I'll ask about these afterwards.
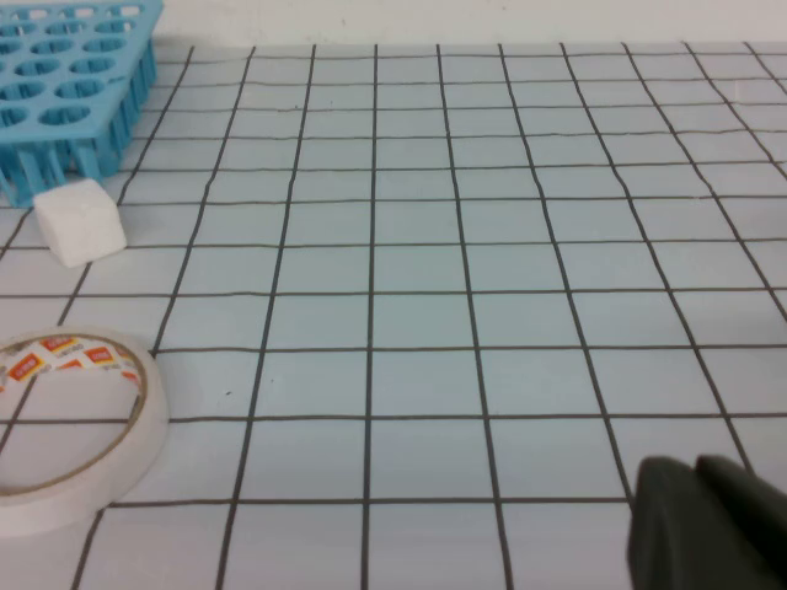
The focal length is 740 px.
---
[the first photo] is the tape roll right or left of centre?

left

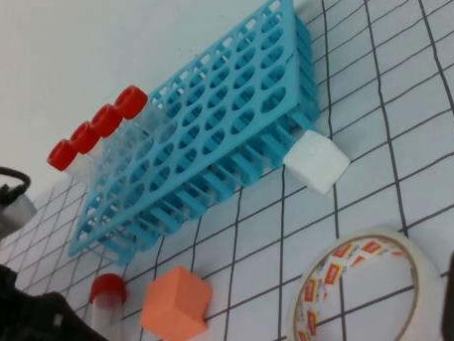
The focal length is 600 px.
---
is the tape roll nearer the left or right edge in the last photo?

right

